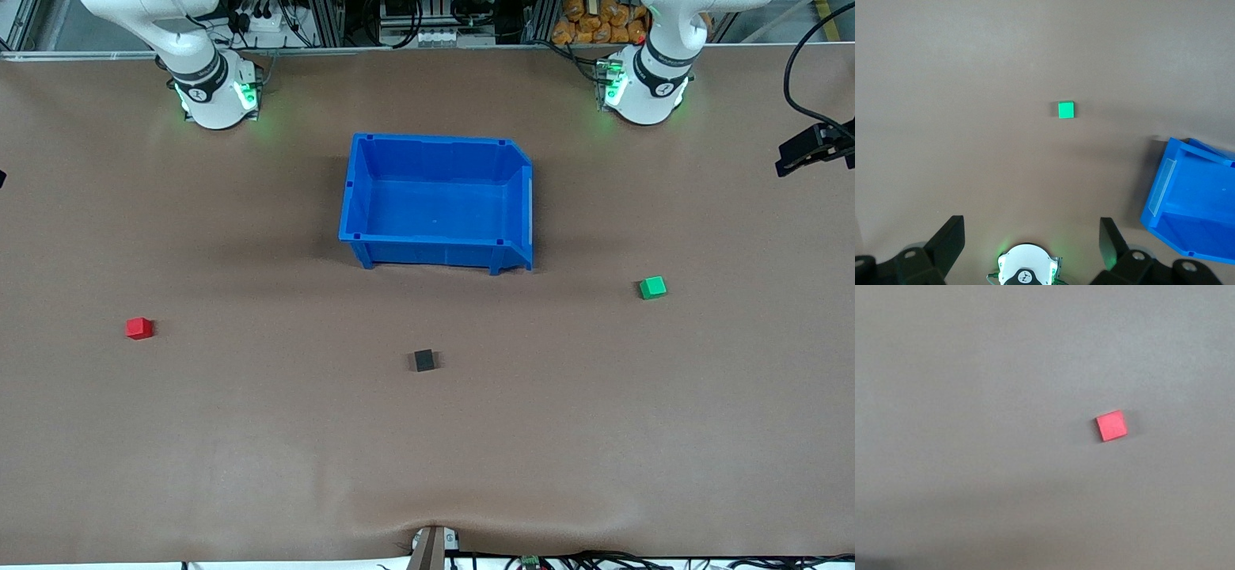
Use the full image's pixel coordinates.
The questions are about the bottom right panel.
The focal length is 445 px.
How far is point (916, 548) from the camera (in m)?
0.688
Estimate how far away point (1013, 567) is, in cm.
68.6
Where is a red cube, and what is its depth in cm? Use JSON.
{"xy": [1111, 426], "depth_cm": 62.4}
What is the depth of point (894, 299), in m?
0.645
